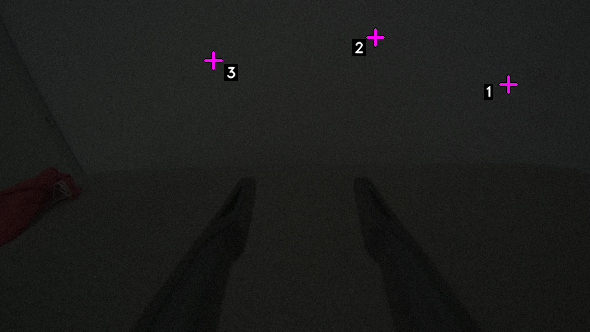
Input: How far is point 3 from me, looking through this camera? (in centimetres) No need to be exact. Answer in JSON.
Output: {"value_cm": 61}
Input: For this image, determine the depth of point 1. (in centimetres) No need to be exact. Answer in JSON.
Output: {"value_cm": 49}
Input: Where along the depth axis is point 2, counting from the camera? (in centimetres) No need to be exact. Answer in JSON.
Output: {"value_cm": 51}
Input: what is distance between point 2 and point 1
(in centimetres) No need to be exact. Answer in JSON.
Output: {"value_cm": 29}
